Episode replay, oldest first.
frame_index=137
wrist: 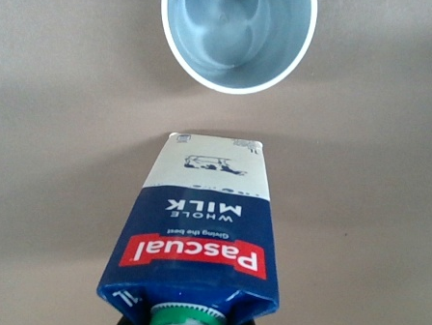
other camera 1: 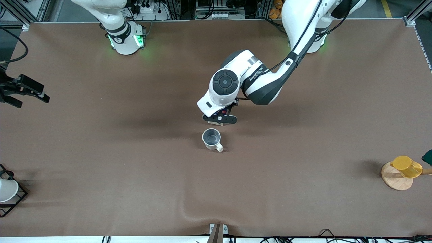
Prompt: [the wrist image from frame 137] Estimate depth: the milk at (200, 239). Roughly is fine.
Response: 148 millimetres

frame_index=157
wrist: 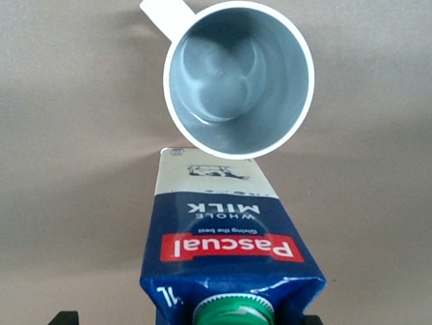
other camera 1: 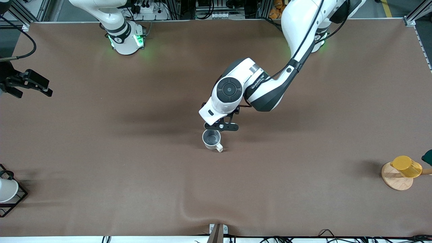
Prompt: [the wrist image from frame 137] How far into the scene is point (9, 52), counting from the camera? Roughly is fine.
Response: 289 millimetres

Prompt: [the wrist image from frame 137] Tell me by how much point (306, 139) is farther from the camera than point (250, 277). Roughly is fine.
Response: 195 millimetres

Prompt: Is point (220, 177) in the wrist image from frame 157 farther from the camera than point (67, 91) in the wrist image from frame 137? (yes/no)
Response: No

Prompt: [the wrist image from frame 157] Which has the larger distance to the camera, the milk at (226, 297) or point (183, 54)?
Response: Point (183, 54)

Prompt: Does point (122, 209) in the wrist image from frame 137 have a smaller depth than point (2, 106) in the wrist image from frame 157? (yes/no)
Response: No

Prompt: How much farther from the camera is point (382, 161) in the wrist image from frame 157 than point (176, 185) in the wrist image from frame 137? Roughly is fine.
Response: 138 millimetres

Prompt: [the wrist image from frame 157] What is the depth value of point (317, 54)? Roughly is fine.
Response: 299 millimetres

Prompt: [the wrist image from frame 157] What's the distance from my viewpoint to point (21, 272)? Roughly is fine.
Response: 327 millimetres

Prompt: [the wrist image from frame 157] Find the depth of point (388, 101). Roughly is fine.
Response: 314 millimetres

